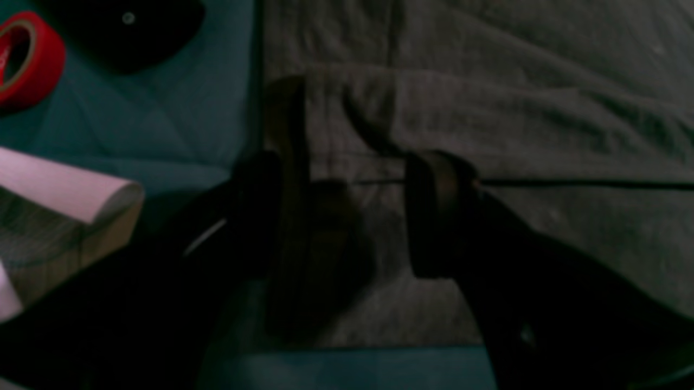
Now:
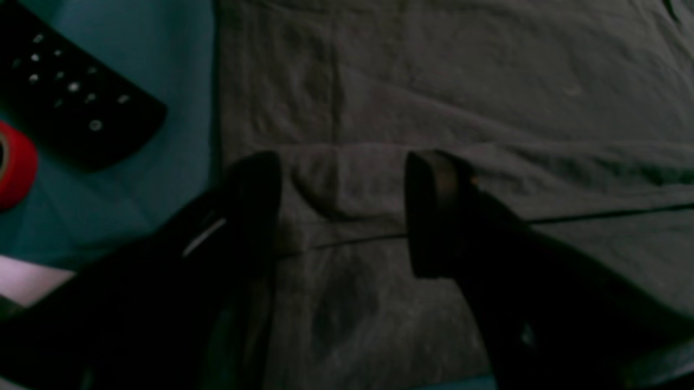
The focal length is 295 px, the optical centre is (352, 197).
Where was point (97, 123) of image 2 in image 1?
[130, 16]
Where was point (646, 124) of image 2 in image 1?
out of view
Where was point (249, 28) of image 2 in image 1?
out of view
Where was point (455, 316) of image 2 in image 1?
hidden
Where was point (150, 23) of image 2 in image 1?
out of view
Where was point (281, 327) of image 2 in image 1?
[315, 263]
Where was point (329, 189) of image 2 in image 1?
[383, 117]
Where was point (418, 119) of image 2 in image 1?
[488, 54]
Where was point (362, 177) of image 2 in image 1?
[421, 108]
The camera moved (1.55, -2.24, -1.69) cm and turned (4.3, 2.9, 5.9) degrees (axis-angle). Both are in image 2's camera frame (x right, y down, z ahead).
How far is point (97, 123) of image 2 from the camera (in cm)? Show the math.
In image 1: (130, 16)
Lens distortion: small
Corrected for the turn = (130, 16) rotated by (-4.3, -2.9, -5.9) degrees = (99, 63)
Parallax in y = 63 − 123 = -60 px
Pixels from centre = 63 − 197 = -134 px
Depth = (focal length × move down − pixels from centre × move ahead) ÷ parallax = (295 × (-2.24) − (-134) × (-1.69)) ÷ (-60) = (-660.8 − 226.46) ÷ (-60) = -887.26 ÷ (-60) = 14.8 cm
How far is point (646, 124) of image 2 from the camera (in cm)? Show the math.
In image 1: out of view, so can't triangulate
Depth by eye ≈ 19.5 cm
